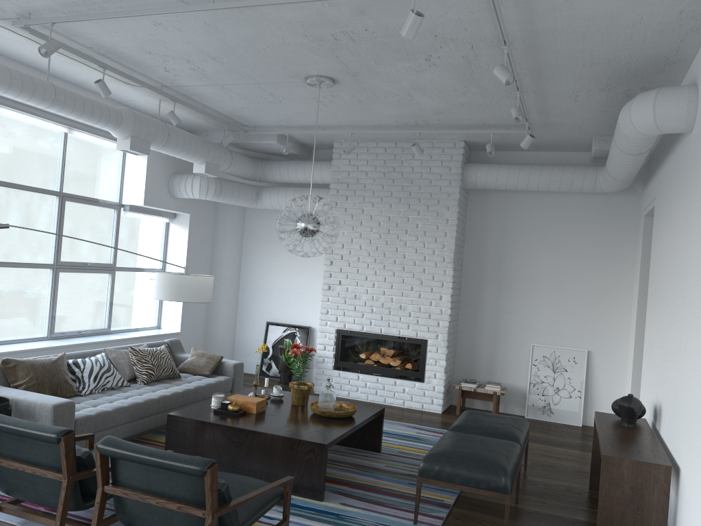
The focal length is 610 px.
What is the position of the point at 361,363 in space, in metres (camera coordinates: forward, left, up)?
(7.50, -0.14, -1.24)

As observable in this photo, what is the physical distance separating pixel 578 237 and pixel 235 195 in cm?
428

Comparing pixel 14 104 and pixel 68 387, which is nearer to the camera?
pixel 68 387

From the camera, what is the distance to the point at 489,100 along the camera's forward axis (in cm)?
548

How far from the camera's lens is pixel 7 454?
322 centimetres

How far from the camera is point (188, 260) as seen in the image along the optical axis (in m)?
8.12

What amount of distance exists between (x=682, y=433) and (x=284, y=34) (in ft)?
11.9

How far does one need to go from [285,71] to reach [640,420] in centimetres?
401

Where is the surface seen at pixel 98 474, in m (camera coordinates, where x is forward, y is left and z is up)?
(2.95, 1.23, -1.03)

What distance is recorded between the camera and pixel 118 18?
4.03m

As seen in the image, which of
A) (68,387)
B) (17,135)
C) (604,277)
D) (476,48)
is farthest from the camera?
(17,135)

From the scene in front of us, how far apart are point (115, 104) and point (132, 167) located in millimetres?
860

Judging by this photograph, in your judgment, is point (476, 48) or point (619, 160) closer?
point (476, 48)

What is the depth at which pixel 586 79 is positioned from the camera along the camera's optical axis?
4.71m

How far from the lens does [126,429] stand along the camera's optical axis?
4.78m

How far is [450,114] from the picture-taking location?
607cm

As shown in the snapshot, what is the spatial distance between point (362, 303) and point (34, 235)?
19567 mm

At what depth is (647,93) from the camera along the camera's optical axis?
162 inches

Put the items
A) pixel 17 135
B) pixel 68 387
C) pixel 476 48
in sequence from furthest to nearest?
pixel 17 135 → pixel 68 387 → pixel 476 48

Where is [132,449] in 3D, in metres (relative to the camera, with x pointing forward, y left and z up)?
(2.85, 1.02, -0.87)

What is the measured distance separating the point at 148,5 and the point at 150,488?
9.83 feet

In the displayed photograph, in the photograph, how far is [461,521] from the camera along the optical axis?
4.02m

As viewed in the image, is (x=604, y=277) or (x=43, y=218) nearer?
(x=604, y=277)
